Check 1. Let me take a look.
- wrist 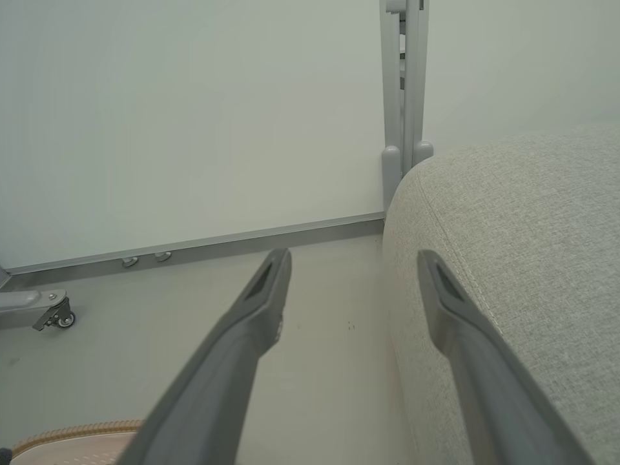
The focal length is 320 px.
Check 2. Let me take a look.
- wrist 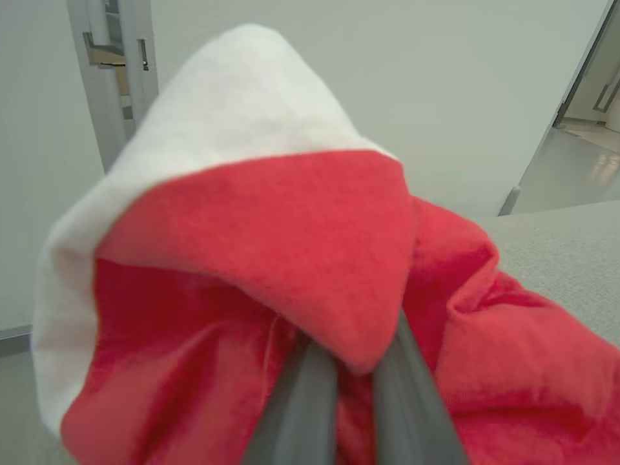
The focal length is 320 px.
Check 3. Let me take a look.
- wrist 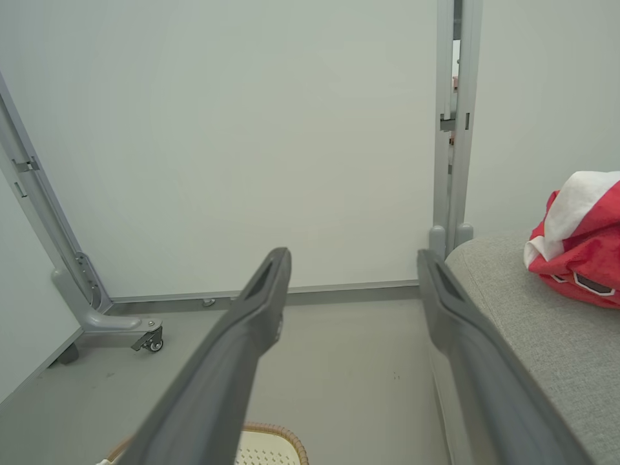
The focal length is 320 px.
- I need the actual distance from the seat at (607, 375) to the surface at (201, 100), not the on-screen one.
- approximately 0.758 m
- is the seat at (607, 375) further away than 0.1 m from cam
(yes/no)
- yes
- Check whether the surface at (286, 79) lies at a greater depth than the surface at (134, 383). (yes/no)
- no
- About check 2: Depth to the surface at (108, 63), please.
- approximately 0.382 m
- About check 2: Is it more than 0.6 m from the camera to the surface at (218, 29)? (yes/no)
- no
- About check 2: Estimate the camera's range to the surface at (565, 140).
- approximately 2.614 m
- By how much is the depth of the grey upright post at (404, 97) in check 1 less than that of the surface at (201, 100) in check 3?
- 0.121 m
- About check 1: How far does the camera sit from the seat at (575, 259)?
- approximately 0.181 m
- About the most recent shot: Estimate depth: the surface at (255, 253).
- approximately 0.827 m
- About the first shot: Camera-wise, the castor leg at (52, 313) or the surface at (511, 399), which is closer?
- the surface at (511, 399)
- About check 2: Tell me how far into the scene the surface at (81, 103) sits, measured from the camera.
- approximately 0.392 m
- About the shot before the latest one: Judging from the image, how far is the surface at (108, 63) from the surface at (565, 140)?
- approximately 3.467 m
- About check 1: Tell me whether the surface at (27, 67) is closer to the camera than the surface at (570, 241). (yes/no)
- no
